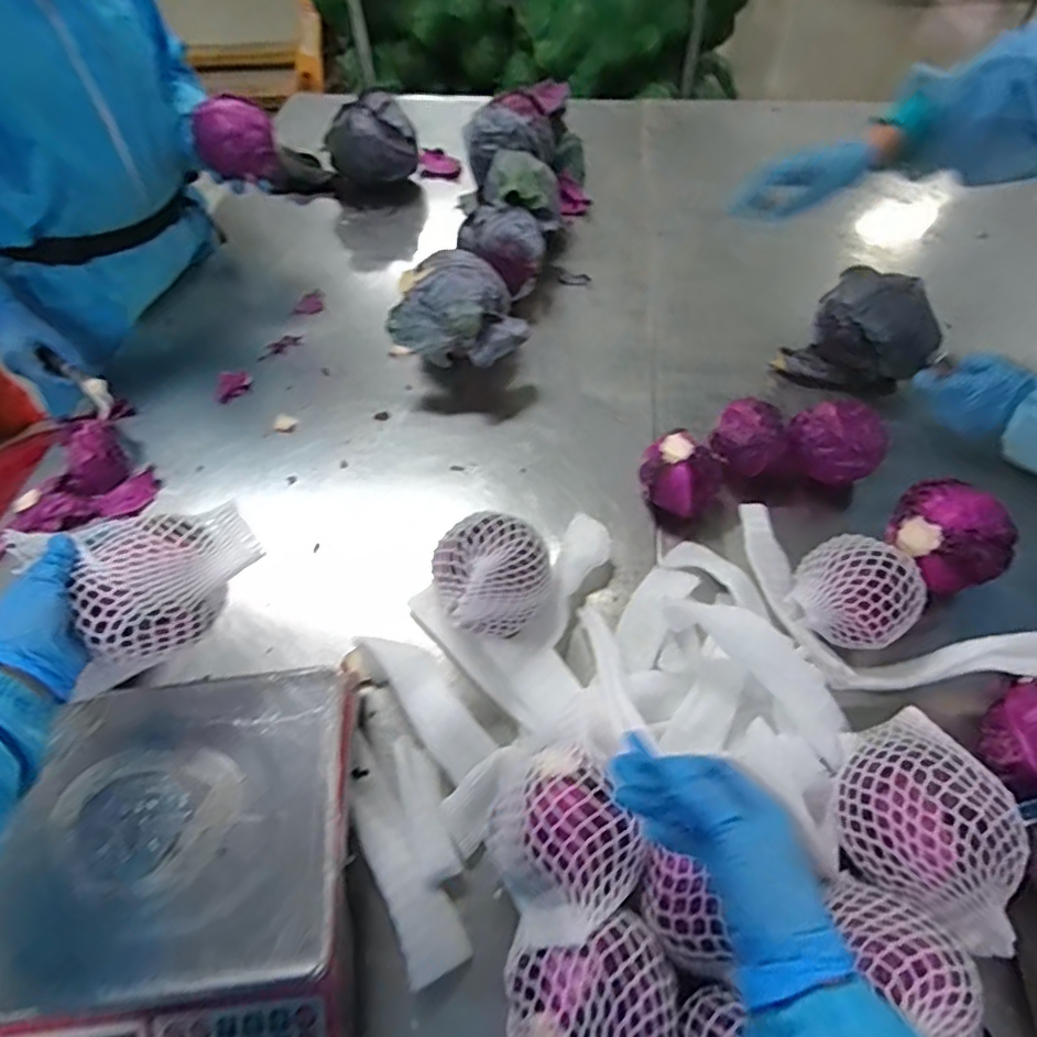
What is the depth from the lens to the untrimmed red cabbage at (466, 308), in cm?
86.8
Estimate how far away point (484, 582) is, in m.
0.590
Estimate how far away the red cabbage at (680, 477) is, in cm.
75.2
